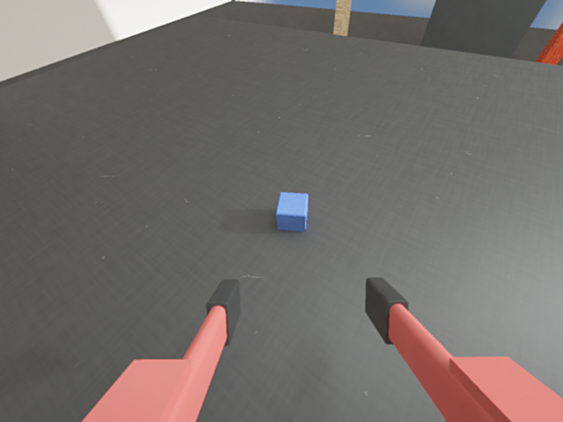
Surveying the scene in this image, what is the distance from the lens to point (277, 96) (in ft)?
1.703

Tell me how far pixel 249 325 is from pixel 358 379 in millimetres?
107

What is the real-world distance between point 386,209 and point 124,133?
500mm

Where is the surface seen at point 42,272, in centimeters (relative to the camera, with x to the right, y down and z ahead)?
(-29.0, 7.4, 28.4)

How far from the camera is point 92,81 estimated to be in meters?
0.634

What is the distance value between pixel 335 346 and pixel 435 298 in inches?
4.49

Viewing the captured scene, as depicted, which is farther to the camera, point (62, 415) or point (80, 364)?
point (80, 364)

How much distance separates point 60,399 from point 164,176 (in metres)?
0.281

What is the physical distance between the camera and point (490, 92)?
47.3 cm

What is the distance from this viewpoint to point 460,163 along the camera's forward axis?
0.354 metres

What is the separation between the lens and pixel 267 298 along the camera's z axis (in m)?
0.248

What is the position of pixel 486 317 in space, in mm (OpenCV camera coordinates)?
(197, 102, 224)

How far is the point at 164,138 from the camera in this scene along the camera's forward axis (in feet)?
1.458

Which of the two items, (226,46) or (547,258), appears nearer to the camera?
(547,258)

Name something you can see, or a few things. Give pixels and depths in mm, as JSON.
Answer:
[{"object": "block", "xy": [292, 211], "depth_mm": 273}]

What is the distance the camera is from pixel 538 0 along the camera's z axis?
1.527 meters

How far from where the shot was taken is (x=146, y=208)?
337 millimetres

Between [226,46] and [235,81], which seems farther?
[226,46]
